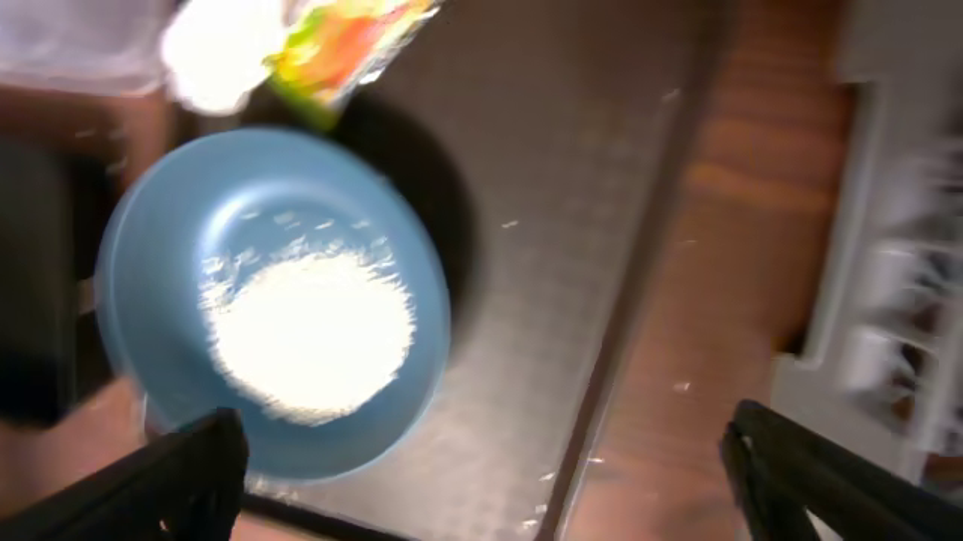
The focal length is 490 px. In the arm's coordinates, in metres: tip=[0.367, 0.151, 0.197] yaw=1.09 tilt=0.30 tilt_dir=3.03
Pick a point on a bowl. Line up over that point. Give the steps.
Bowl: pixel (271, 301)
Where the gripper would land: (516, 275)
Offset right in the picture ~ -0.158 m
Offset up in the picture ~ -0.020 m
Picture right, in the arm's axes = (cos(yaw), sin(yaw)) = (cos(1.09), sin(1.09)) = (0.462, 0.887)
Picture up, in the arm's axes = (-sin(yaw), cos(yaw)) = (-0.887, 0.462)
Move = offset right * picture right + offset up * picture up = -0.158 * (0.462, 0.887) + (-0.020) * (-0.887, 0.462) = (-0.055, -0.149) m
Target = tip + move = (0.367, 0.151) + (-0.055, -0.149) = (0.312, 0.002) m
Distance to move = sqrt((-0.055)**2 + (-0.149)**2) = 0.159 m
Already lined up (within 0.02 m)? 0.159 >= 0.02, so no
